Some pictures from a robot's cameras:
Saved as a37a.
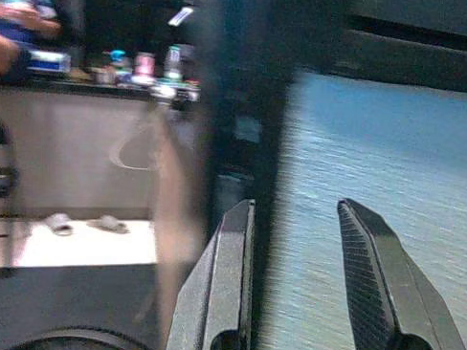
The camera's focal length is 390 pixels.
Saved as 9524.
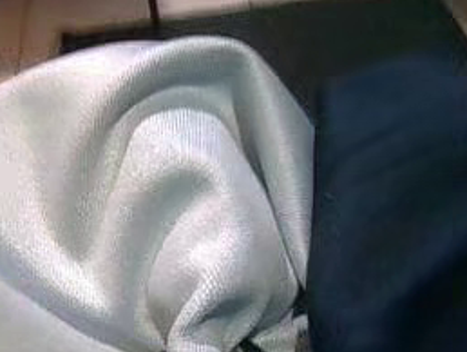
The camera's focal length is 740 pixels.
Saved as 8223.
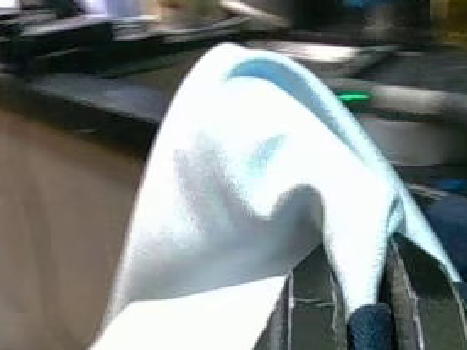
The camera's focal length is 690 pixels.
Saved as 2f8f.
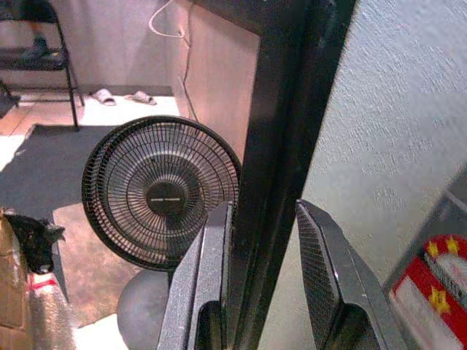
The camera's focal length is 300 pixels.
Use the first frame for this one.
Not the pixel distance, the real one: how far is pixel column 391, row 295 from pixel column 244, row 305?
2.8 cm
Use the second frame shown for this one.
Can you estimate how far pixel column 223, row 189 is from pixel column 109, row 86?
2.5 cm
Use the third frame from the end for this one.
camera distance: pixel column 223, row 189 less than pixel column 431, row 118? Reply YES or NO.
YES
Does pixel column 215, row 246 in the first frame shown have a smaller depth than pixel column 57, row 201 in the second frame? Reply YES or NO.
YES
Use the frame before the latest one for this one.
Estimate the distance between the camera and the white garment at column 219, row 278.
12.3 cm
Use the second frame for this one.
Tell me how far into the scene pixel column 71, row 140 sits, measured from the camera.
11.6 cm
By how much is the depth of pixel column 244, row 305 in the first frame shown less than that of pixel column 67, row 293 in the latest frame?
83.5 cm
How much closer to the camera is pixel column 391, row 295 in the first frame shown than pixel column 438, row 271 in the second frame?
4.7 cm
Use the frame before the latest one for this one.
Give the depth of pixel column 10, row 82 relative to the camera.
91.5 cm
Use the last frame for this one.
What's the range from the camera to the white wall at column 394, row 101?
30.3 cm
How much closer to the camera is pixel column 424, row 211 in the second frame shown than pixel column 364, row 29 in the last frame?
13.0 cm
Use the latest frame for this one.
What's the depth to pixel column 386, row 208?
39.7 cm
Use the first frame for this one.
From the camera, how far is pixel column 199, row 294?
7.4 cm
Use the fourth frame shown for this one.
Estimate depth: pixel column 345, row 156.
32.8 cm
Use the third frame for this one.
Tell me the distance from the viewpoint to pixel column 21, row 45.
93.8 cm
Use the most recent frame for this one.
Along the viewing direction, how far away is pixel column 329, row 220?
9.3 cm
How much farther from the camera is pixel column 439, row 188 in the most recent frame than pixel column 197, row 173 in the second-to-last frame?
28.1 cm
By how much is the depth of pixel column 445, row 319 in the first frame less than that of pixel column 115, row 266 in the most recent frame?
92.6 cm
